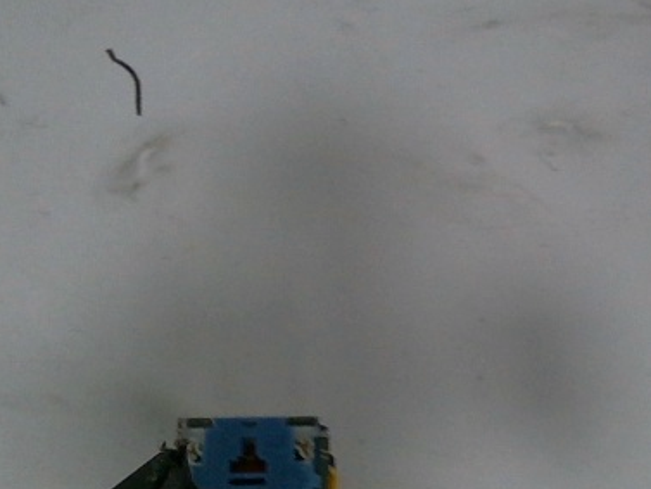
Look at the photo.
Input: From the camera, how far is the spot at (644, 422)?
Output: 0.234 m
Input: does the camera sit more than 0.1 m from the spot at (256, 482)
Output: Yes
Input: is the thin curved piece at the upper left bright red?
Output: No, it's dark, nearly black
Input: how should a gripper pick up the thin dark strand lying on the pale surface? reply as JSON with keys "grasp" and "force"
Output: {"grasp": "pinch across the strand near its middle, fingertips close to the surface", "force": "light"}
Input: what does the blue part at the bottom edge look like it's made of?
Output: Plastic, by the look of it
